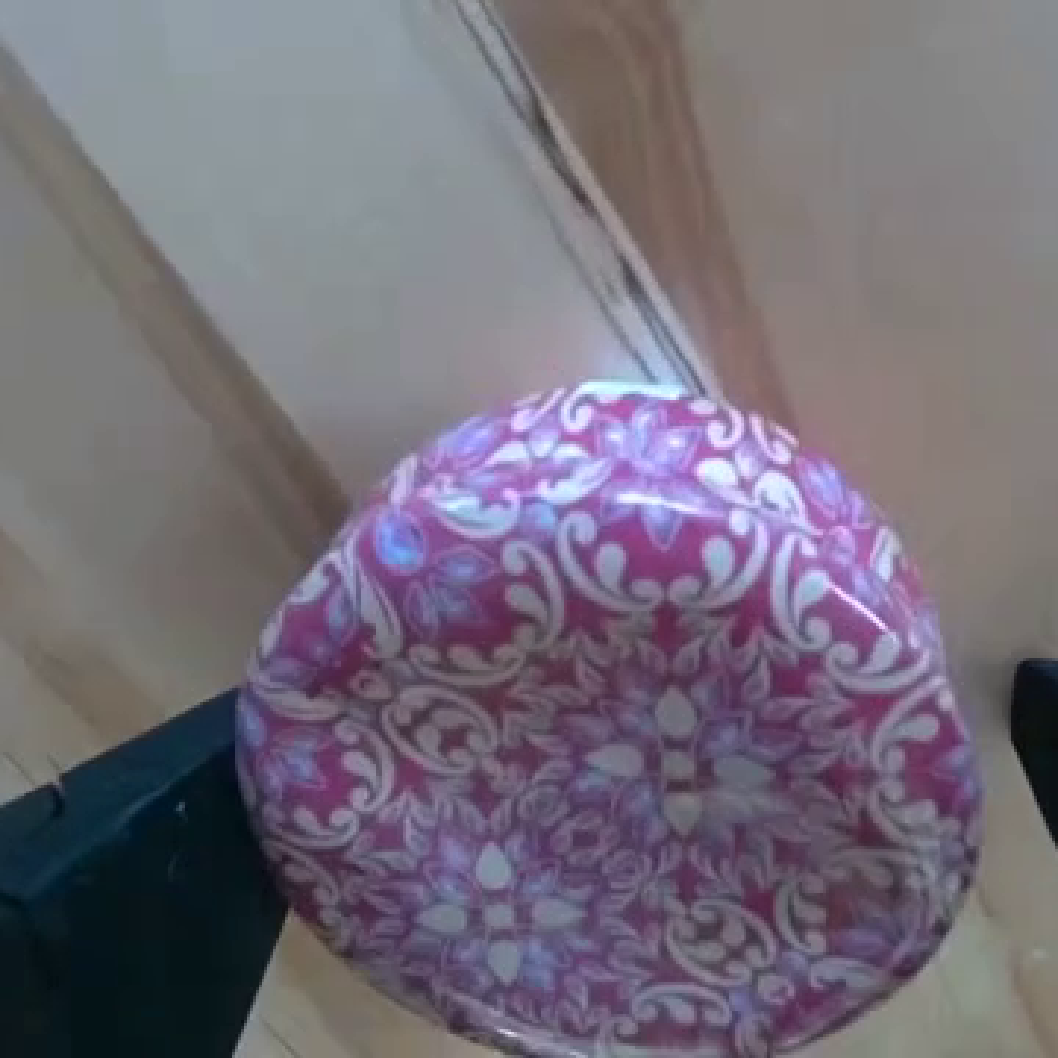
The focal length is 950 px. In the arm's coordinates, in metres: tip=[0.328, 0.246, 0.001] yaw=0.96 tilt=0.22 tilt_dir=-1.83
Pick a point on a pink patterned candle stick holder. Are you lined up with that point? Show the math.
Pink patterned candle stick holder: pixel (621, 780)
Where the gripper would land: (698, 694)
Offset right in the picture ≈ -0.004 m
Offset up in the picture ≈ 0.012 m (measured in the arm's xy plane; from this camera angle, the point appears below the landing spot)
Picture right, in the arm's axes = (cos(yaw), sin(yaw)) = (cos(0.96), sin(0.96)) = (0.574, 0.819)
Picture up, in the arm's axes = (-sin(yaw), cos(yaw)) = (-0.819, 0.574)
Move = offset right × picture right + offset up × picture up = -0.004 × (0.574, 0.819) + 0.012 × (-0.819, 0.574) = (-0.012, 0.004) m
Target = tip + move = (0.328, 0.246) + (-0.012, 0.004) = (0.316, 0.250) m
Distance to move = √((-0.012)² + 0.004²) = 0.013 m
Lined up (within 0.02 m)? 0.013 < 0.02, so yes
